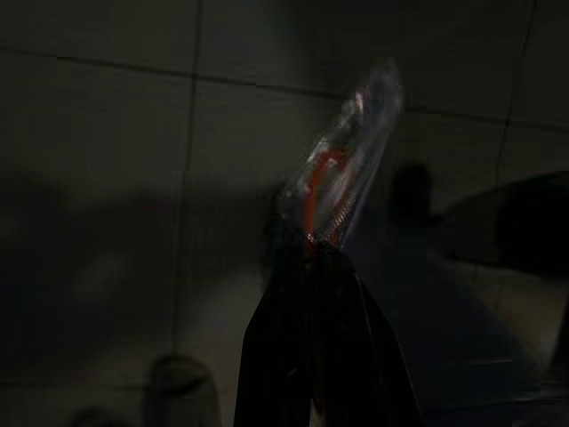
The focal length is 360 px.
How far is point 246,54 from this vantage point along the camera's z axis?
51.8 cm

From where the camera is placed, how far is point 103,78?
1.622ft

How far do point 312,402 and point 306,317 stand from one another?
1.7 cm

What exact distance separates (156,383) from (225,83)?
49.2cm

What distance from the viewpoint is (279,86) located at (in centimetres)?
53.2

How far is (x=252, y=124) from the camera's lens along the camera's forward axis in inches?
21.25

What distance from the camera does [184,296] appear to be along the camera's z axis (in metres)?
0.58

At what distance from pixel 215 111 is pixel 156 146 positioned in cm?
10.2

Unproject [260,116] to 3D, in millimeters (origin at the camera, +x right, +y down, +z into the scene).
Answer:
(-37, -147, 539)

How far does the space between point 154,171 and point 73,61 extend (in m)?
0.18

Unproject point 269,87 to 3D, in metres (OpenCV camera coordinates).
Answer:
(-0.023, -0.189, 0.531)

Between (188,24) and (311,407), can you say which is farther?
(188,24)

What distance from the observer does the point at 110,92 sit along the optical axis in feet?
1.64

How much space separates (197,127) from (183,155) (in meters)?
0.05

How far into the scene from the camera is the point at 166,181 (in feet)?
1.76

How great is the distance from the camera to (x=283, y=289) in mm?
85

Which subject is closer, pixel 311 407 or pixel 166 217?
pixel 311 407

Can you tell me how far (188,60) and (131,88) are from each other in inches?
3.57

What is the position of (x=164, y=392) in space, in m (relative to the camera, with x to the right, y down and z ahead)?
(-0.201, 0.294, 0.586)

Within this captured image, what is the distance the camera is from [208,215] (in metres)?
0.56

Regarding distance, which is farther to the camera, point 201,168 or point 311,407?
point 201,168
